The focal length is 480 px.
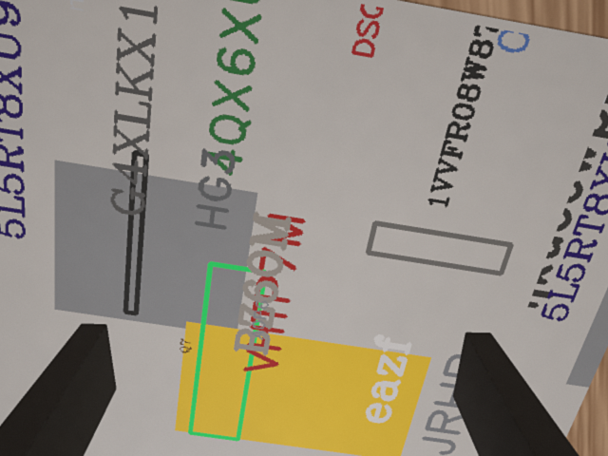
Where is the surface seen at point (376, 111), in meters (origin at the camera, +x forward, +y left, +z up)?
(0.150, -0.022, 0.036)

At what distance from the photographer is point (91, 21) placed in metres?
0.139

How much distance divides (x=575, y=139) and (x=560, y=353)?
0.264ft

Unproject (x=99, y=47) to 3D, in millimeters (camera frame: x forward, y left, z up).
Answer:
(142, 61, 54)

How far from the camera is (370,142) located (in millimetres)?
153

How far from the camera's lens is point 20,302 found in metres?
0.170

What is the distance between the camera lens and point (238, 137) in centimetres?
15.2

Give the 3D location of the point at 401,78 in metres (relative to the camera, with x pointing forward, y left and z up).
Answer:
(0.147, -0.029, 0.046)

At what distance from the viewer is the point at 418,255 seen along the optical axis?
16.7cm

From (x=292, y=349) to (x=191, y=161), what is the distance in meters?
0.078

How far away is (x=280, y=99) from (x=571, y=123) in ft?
0.299

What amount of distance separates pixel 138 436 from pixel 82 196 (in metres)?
0.101

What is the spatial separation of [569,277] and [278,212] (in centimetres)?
10.5

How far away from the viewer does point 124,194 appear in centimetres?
15.7

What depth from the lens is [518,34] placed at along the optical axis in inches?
5.65

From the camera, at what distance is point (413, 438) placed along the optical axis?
194mm

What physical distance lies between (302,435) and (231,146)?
0.388 ft

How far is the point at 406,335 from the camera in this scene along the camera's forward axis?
178 mm
